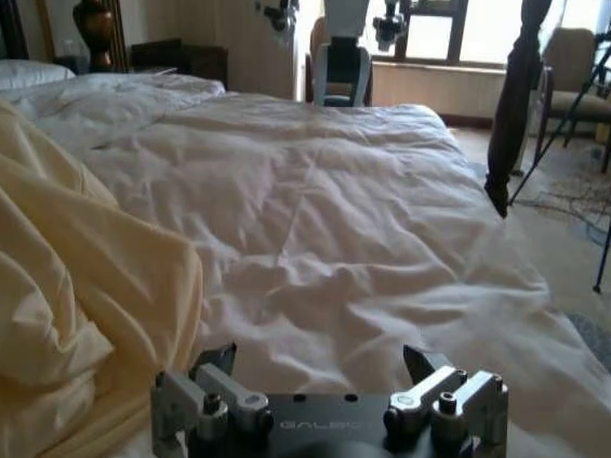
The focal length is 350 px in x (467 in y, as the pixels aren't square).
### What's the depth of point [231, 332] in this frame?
43.4 centimetres

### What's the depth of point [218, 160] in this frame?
91.4 centimetres

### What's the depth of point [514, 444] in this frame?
32.4 centimetres

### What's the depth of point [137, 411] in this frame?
32.7 centimetres

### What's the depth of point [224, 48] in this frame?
341.4 centimetres

